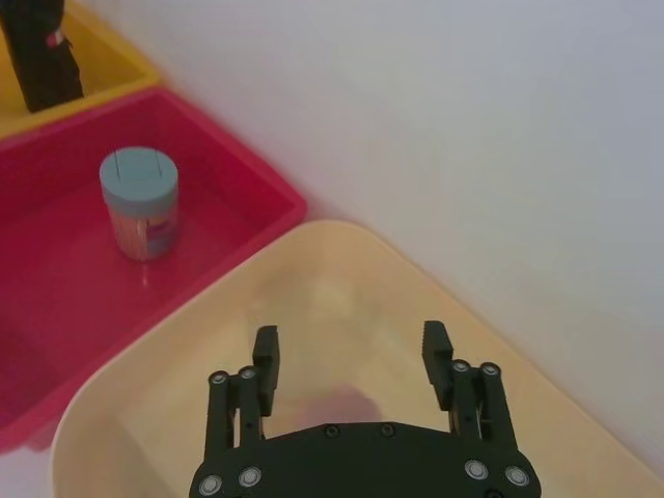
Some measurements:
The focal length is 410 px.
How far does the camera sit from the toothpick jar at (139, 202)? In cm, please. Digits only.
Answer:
26.6
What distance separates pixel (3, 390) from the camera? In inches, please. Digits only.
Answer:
10.0
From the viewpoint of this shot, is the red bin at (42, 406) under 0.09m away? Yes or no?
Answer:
no
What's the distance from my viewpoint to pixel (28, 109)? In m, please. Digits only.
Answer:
0.366
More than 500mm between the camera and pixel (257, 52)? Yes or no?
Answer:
no
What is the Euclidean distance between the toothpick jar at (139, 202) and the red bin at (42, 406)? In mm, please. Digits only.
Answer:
129
